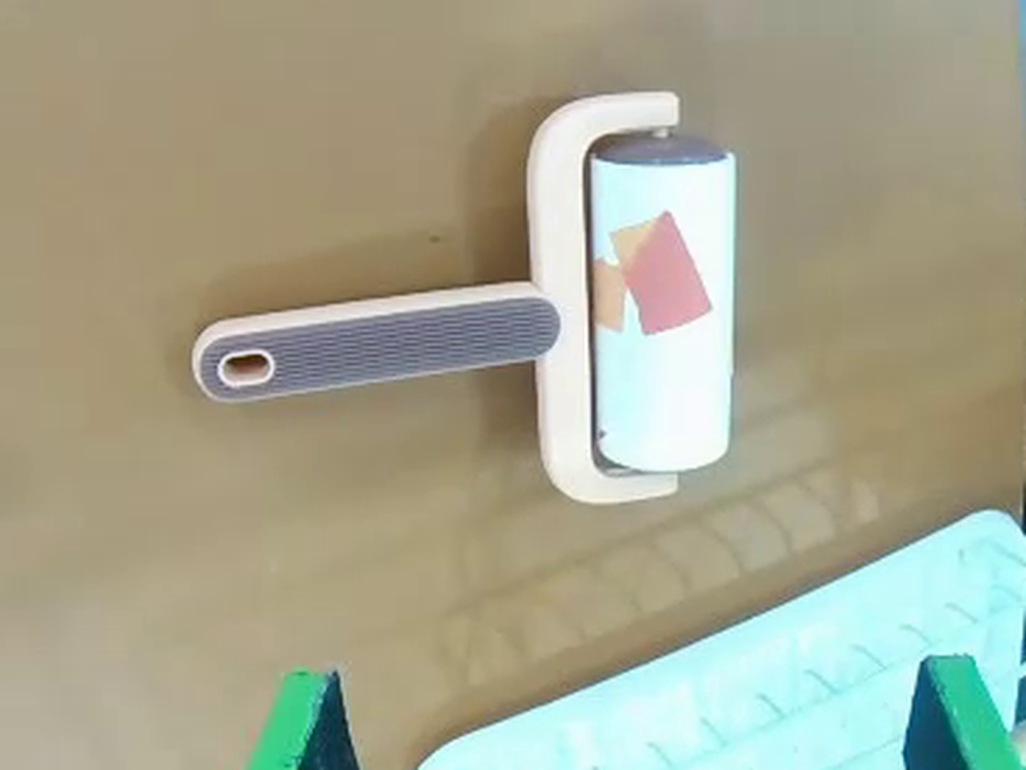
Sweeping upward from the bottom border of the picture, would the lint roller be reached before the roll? Yes.
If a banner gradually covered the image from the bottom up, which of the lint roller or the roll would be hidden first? The lint roller.
